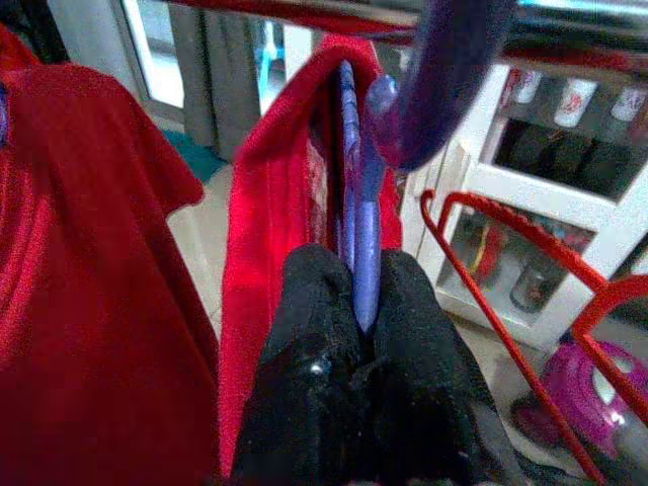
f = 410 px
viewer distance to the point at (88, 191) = 0.304 metres.
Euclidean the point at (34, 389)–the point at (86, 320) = 0.055 metres.
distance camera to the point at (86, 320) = 0.313 metres.
